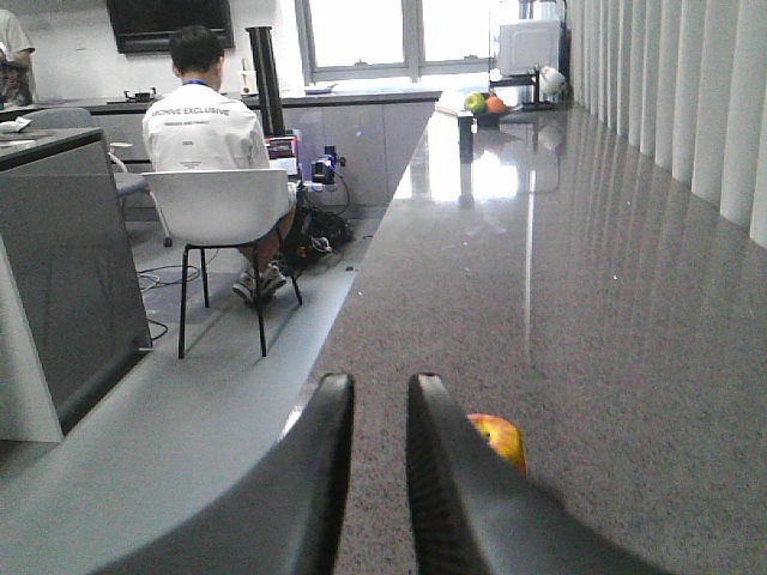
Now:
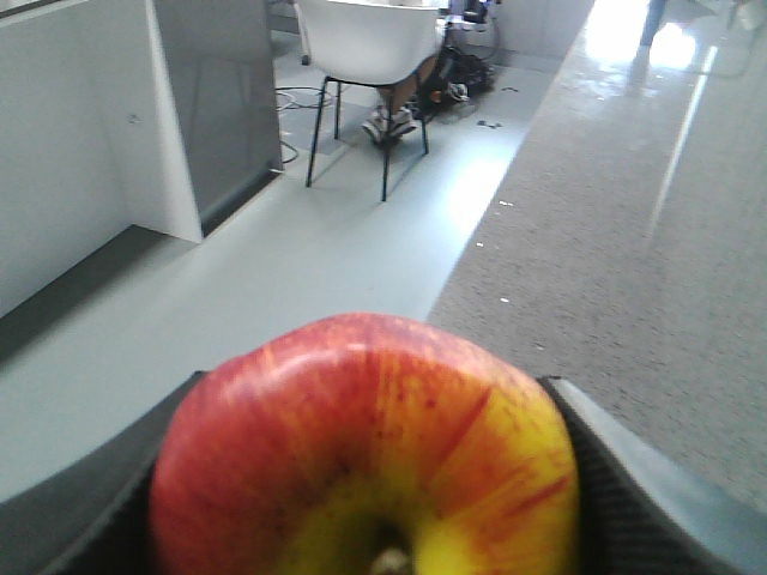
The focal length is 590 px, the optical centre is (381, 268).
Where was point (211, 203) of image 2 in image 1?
[71, 396]
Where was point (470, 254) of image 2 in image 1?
[332, 340]
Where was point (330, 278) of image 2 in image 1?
[216, 445]
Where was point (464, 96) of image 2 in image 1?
[328, 247]
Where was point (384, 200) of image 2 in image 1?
[264, 355]
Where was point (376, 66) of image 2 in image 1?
[234, 226]
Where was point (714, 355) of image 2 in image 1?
[576, 375]
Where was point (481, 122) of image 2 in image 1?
[348, 268]
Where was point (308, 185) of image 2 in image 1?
[181, 356]
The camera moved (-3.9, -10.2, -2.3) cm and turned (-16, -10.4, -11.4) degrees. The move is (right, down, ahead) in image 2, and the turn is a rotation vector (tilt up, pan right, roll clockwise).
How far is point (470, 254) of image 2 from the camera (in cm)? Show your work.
Match in image 1: (332, 340)
Lens distortion: small
Corrected for the turn = (332, 340) rotated by (16, 10.4, 11.4) degrees = (443, 174)
Parallax in y = 174 − 254 = -80 px
Pixels from centre = 174 − 268 = -94 px
Depth = (focal length × move down − pixels from centre × move ahead) / parallax = (590 × (-10.2) − (-94) × (-2.3)) / (-80) = (-6018 − 216.2) / (-80) = -6234.2 / (-80) = 77.9 cm
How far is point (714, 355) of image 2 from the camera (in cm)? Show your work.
Match in image 1: (576, 375)
Lens distortion: small
Corrected for the turn = (576, 375) rotated by (16, 10.4, 11.4) degrees = (687, 261)
Parallax in y = 261 − 355 = -94 px
Pixels from centre = 261 − 268 = -7 px
Depth = (focal length × move down − pixels from centre × move ahead) / parallax = (590 × (-10.2) − (-7) × (-2.3)) / (-94) = (-6018 − 16.1) / (-94) = -6034.1 / (-94) = 64.2 cm
